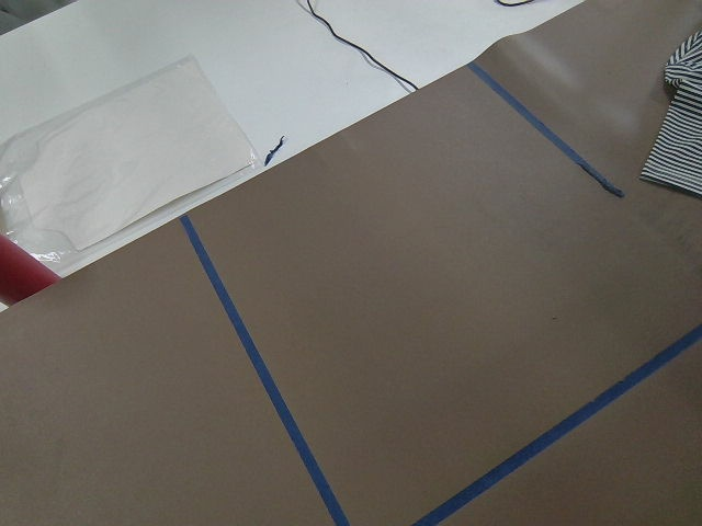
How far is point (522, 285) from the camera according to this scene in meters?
0.50

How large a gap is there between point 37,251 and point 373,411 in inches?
21.73

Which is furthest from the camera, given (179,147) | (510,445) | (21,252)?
(179,147)

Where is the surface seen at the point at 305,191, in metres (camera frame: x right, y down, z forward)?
(-0.053, -0.086, 0.583)

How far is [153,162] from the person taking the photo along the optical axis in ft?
2.52

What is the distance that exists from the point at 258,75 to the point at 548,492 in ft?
2.37

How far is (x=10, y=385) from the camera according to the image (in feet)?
1.67

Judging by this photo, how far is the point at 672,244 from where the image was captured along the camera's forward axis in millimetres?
500

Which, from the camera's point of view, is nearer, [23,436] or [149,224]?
[23,436]

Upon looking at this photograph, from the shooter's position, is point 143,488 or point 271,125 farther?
point 271,125

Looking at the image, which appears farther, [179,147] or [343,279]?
[179,147]

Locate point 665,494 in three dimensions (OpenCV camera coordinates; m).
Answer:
(0.248, 0.181, 0.401)

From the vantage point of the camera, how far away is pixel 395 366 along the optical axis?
47.5 centimetres

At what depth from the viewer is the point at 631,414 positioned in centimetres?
43.2

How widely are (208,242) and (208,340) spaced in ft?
0.38

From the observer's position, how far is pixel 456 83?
0.63 meters

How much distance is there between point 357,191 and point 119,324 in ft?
0.95

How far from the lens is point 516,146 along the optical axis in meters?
0.58

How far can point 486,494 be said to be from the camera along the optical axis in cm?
41.5

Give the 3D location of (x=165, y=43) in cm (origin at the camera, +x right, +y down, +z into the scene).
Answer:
(-32.8, -39.3, 89.8)

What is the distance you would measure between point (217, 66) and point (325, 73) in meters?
0.19

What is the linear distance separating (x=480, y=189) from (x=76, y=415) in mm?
470

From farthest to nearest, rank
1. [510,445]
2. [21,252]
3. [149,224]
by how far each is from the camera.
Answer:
[149,224] > [21,252] > [510,445]
